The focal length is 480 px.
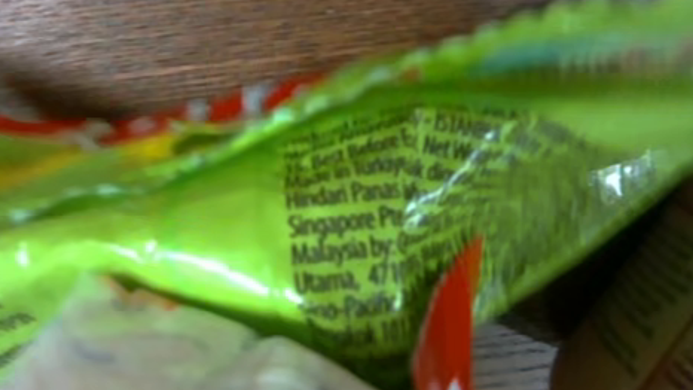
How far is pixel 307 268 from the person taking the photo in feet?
0.211

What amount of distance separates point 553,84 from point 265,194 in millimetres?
49

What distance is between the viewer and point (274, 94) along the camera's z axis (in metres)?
0.086

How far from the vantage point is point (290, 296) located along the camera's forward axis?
6.4cm

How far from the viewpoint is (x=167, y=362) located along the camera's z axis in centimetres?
5.9

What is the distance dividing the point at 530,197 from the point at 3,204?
78 mm

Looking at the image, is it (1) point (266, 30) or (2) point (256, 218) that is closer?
(2) point (256, 218)

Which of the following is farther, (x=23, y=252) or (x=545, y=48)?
(x=545, y=48)

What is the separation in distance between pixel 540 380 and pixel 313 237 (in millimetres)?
97

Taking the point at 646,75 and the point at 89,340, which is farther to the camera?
the point at 646,75

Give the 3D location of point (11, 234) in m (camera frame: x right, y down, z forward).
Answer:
(-0.046, 0.005, 0.062)

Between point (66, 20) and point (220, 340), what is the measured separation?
0.061 metres

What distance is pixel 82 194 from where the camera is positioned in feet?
0.223

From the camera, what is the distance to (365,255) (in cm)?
6.5

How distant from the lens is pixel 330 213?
0.065 metres

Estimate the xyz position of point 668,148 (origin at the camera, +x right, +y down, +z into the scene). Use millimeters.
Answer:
(49, -7, 78)

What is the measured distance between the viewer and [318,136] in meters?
0.071

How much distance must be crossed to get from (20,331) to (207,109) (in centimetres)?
4.7

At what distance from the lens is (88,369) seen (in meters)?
0.057

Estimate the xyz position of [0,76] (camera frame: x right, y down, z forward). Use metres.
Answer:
(-0.062, -0.021, 0.081)

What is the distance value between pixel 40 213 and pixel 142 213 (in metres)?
0.016
